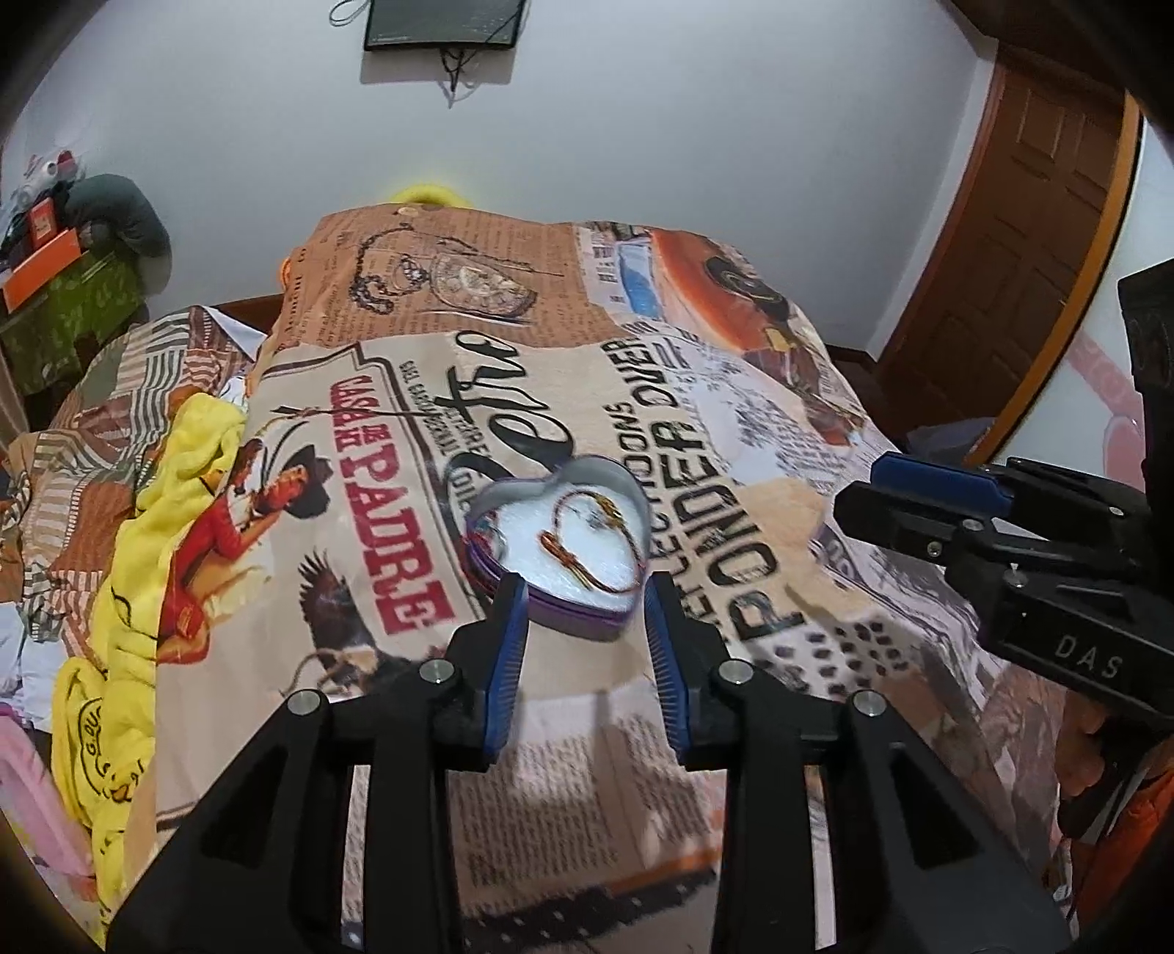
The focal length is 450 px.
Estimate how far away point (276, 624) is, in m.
0.186
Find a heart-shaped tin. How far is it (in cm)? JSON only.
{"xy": [580, 607], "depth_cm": 20.5}
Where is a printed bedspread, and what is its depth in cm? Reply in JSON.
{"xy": [442, 352], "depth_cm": 37.5}
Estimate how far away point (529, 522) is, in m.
0.243
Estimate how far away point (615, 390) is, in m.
0.364
